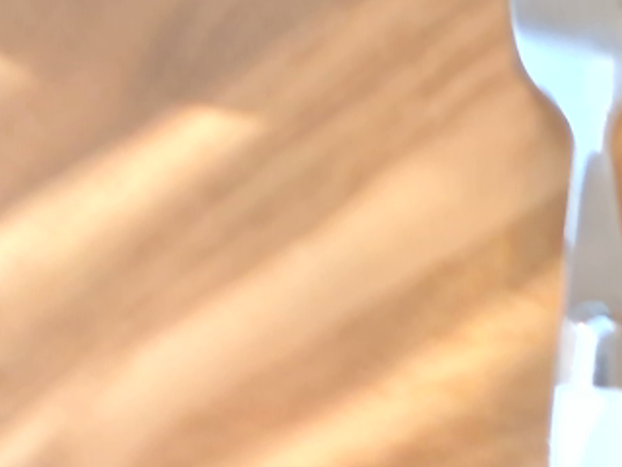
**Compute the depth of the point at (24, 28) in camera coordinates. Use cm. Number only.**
19.9

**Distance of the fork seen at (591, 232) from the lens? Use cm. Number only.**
19.9

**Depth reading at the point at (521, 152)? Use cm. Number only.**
20.1

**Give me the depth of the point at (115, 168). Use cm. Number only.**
19.7

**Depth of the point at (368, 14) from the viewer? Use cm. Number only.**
20.2

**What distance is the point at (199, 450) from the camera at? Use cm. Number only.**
19.3

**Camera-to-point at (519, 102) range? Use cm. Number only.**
20.2

